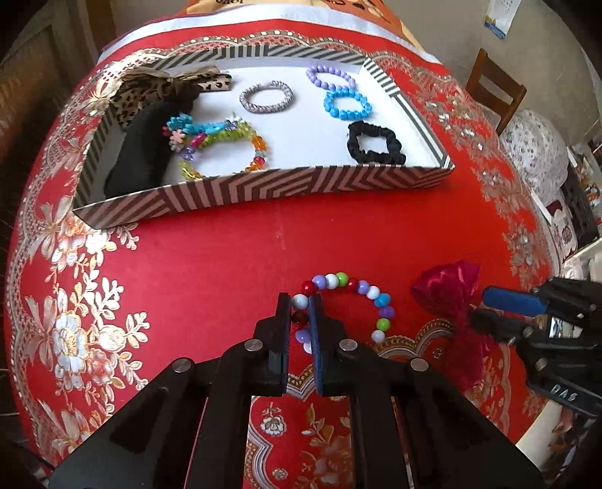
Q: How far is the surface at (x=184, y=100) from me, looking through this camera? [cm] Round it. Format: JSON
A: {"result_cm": 16}
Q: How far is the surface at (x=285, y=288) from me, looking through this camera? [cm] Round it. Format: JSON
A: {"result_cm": 15}
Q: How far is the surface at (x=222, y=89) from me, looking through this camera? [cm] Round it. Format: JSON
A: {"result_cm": 21}
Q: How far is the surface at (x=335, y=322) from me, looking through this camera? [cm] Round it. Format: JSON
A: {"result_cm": 10}
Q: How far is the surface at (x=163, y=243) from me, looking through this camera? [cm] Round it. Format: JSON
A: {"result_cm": 15}
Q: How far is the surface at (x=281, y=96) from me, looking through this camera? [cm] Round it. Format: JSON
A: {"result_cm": 22}
